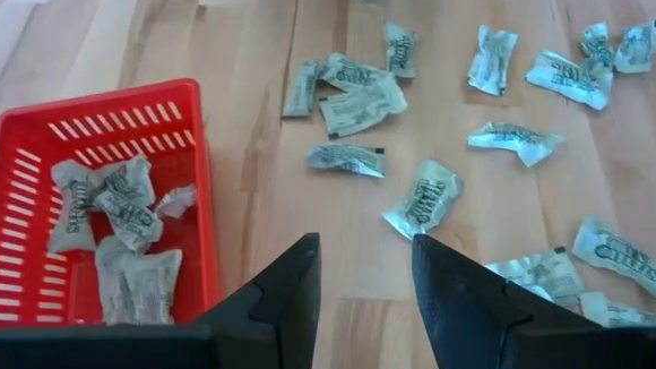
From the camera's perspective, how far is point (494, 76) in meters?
0.268

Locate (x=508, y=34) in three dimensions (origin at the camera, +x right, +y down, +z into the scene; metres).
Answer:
(0.140, -0.116, 0.280)

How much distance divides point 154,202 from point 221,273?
6.5 cm

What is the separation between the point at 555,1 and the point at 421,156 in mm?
197

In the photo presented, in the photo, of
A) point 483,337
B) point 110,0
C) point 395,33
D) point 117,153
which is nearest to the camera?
point 483,337

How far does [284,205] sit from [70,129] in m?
0.135

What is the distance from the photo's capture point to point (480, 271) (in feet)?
0.258

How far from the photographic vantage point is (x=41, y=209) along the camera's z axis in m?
0.212

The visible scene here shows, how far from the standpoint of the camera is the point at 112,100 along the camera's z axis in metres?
0.211

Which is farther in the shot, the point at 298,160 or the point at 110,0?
the point at 110,0

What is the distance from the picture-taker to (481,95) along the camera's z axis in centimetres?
26.8

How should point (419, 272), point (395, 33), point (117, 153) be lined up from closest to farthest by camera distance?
1. point (419, 272)
2. point (117, 153)
3. point (395, 33)

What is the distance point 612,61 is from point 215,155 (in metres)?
0.301

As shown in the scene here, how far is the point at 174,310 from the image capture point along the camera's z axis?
21.0cm

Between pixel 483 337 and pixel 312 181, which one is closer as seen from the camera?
pixel 483 337

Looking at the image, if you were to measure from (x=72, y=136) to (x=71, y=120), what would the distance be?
1.4cm

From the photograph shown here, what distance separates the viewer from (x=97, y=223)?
232 mm

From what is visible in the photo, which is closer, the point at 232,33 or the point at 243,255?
the point at 243,255

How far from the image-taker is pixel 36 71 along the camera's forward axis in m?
0.292

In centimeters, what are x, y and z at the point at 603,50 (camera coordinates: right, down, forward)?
(20.9, -10.2, 27.2)

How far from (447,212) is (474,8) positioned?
18.8 centimetres

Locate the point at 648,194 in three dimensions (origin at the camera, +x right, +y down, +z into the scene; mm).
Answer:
(208, 6, 232)

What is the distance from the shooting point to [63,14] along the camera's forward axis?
1.044ft
